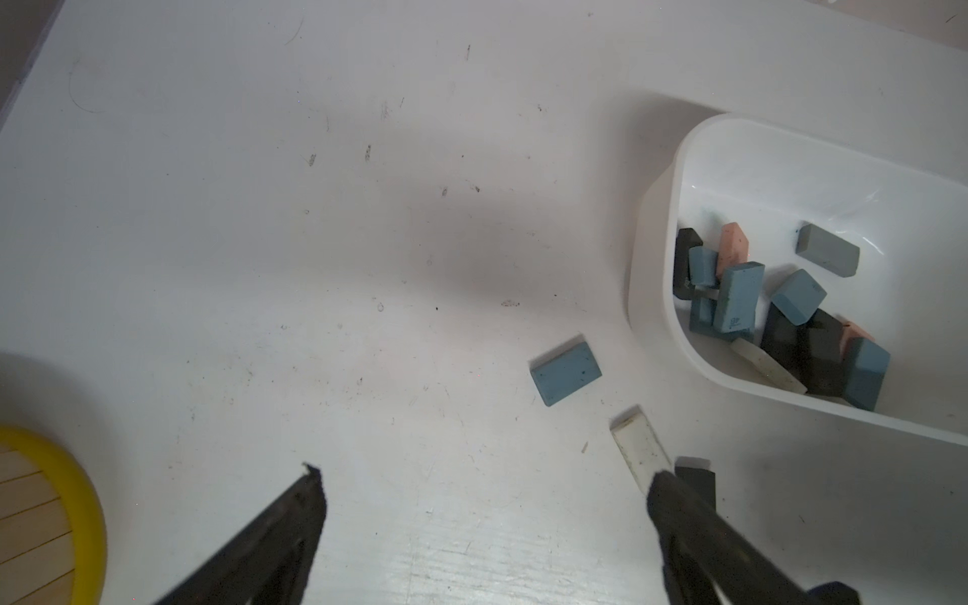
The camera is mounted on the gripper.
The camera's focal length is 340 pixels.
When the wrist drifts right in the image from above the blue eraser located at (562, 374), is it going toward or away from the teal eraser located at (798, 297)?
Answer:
Toward
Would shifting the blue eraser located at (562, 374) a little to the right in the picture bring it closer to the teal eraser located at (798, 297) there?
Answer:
Yes
